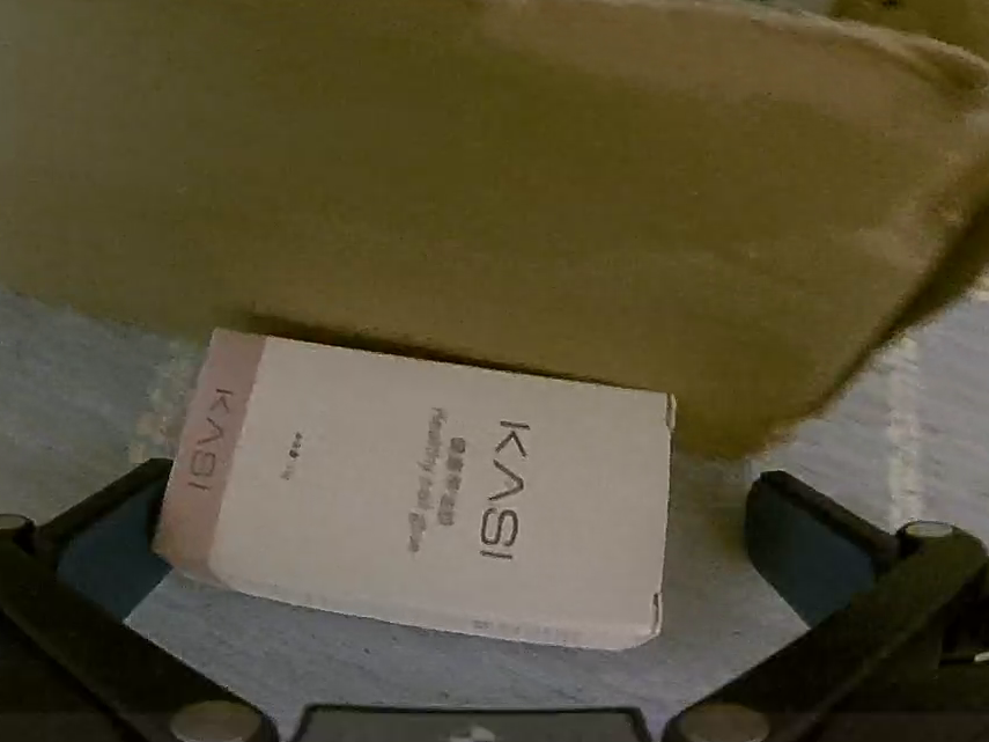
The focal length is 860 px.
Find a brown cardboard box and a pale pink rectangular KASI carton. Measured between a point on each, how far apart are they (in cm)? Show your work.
Brown cardboard box: at (329, 142), depth ≈ 9.2 cm
Pale pink rectangular KASI carton: at (427, 496), depth ≈ 11.7 cm
Gap across the image ≈ 4.6 cm
Depth gap = 11.7 - 9.2 = 2.5 cm
Distance = sqrt(gap across the image^2 + depth gap^2) = sqrt(4.6^2 + 2.5^2) = 5.2 cm
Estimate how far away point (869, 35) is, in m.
0.067
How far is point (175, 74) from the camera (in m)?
0.085
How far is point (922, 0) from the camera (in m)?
0.108
